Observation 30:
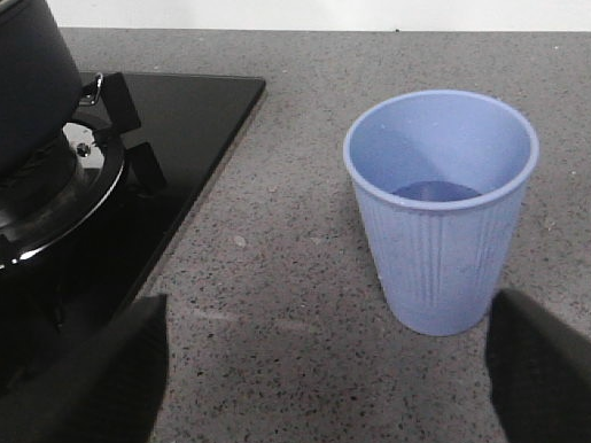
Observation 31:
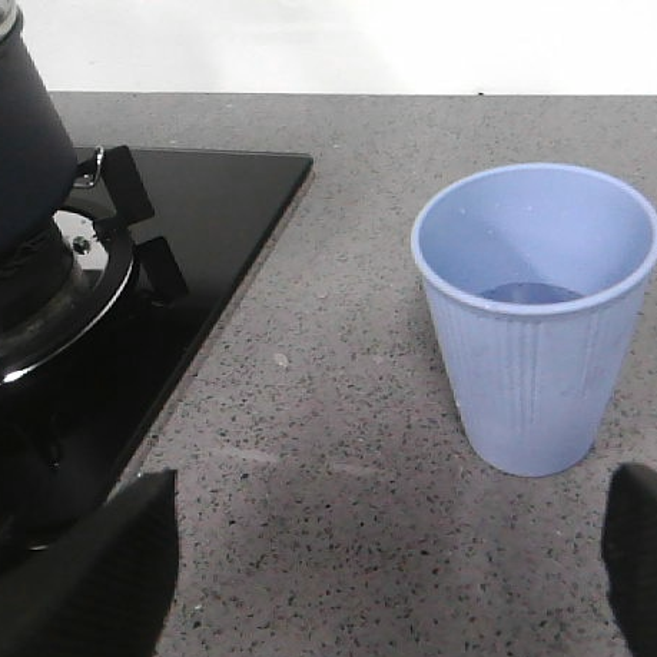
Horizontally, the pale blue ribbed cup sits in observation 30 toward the right.
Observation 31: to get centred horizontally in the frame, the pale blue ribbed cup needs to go left.
